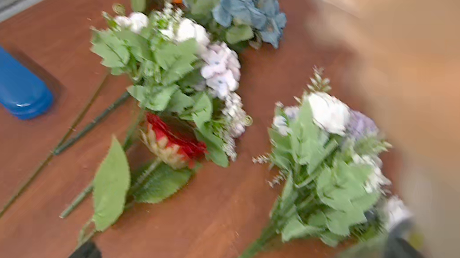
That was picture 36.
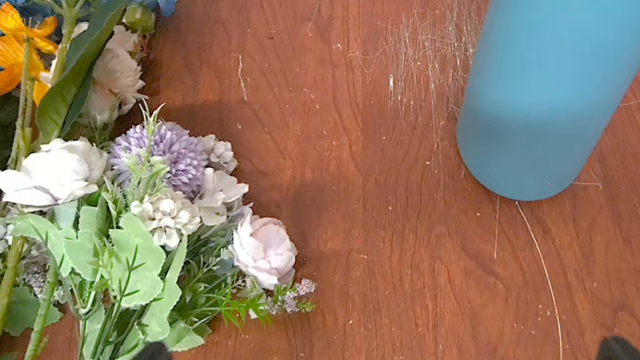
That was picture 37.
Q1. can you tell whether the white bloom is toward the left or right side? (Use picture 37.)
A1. Left.

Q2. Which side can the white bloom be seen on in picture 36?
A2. Right.

